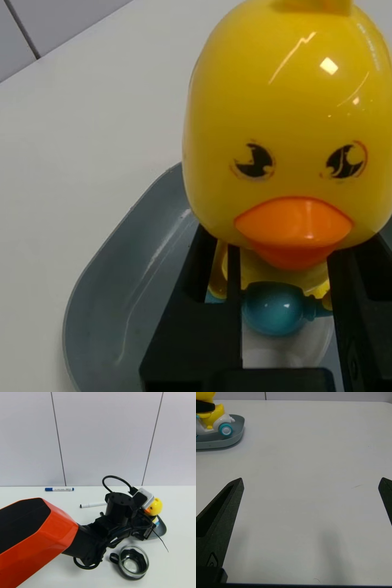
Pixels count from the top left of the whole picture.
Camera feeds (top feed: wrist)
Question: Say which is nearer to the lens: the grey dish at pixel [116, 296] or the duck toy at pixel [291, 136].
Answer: The duck toy

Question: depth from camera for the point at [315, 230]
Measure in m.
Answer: About 0.078 m

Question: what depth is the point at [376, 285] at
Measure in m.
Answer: About 0.090 m

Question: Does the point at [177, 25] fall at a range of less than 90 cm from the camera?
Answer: Yes

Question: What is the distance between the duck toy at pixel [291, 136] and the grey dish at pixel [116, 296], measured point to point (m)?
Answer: About 0.130 m

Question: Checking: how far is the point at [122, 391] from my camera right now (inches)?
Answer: About 5.9 in

